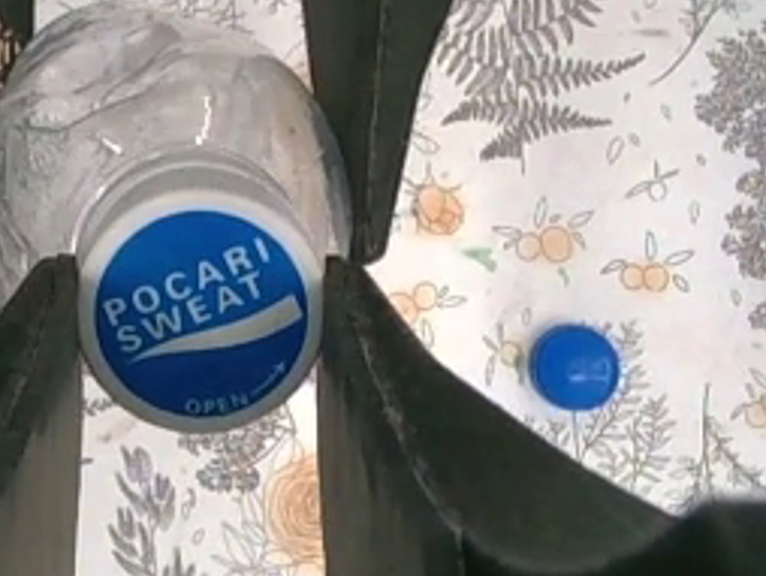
When rendering a z-buffer whose values increase with distance from the camera, which has the larger value, the blue cap at (571, 363) or the bottle at (236, 227)?
The blue cap.
Between the blue cap at (571, 363) and the bottle at (236, 227), which would max() with key set to pixel x return, the bottle at (236, 227) or the blue cap at (571, 363)?
The blue cap.
Sweeping a sheet leftward across the whole view, which ends up covered first: the blue cap at (571, 363) or the bottle at (236, 227)?
The blue cap.
In a depth image where larger numbers mean farther from the camera, which would have the larger value, the blue cap at (571, 363) or the bottle at (236, 227)?
The blue cap.
If fog creeps into the image from the bottom edge, which of the bottle at (236, 227) or the blue cap at (571, 363) is swallowed first?
The blue cap.
